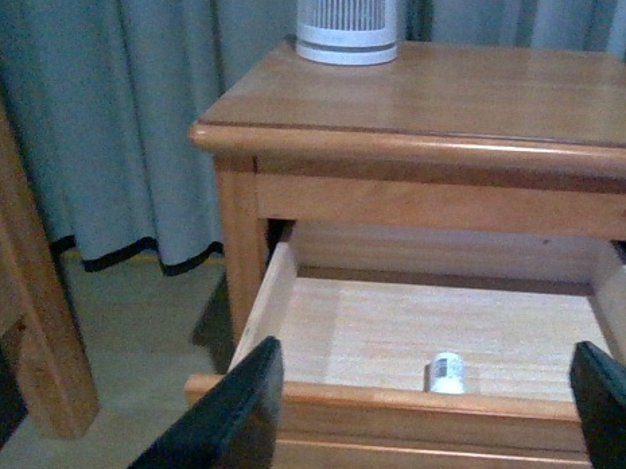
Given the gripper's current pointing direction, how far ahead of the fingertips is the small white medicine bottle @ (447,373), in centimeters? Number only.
25.0
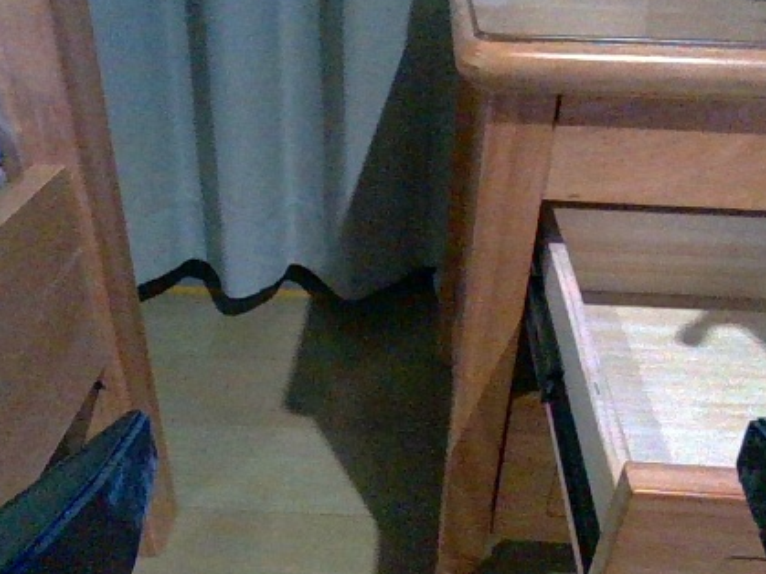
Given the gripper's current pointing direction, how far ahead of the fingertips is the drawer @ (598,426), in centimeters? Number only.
13.0
